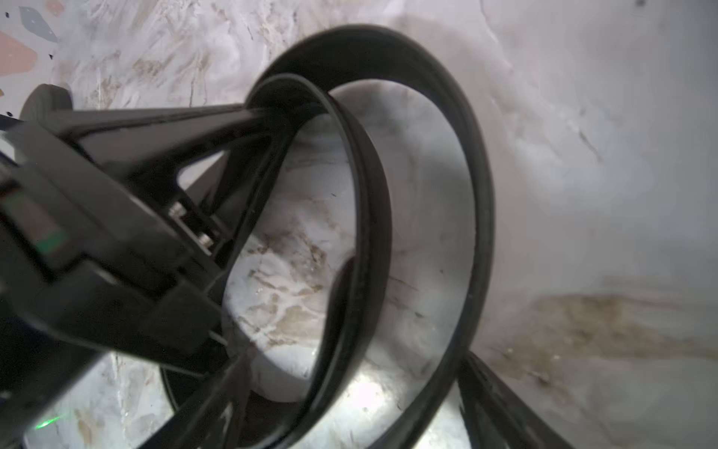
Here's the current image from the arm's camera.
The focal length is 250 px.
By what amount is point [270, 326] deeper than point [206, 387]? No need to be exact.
Depth difference is 0.07 m.
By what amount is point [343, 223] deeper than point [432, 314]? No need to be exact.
Depth difference is 0.02 m.
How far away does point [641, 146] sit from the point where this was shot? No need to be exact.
Depth: 0.08 m.
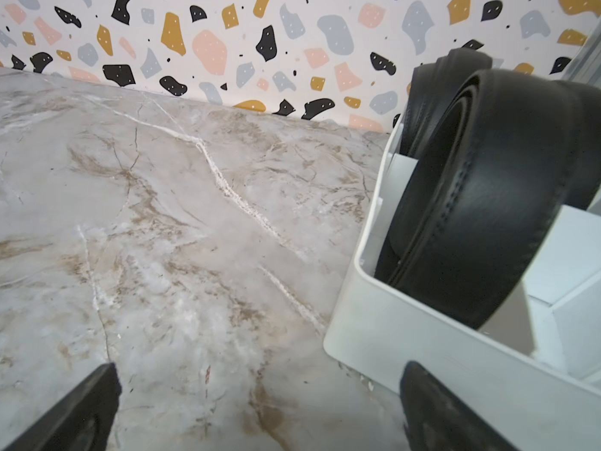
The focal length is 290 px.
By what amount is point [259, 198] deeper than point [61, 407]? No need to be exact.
Depth difference is 0.23 m.
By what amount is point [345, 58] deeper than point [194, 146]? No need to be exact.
Depth difference is 0.09 m.
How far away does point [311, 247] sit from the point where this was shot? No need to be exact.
Depth: 0.26 m.
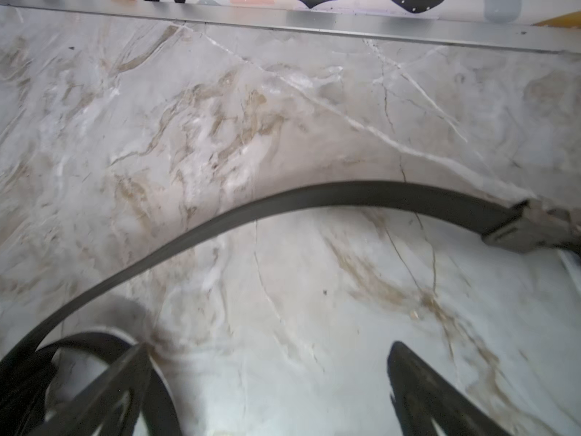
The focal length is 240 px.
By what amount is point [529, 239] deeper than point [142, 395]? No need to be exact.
Depth difference is 0.09 m.
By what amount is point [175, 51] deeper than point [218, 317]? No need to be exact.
Depth difference is 0.05 m.
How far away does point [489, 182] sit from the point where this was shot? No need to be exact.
Depth: 0.20 m.
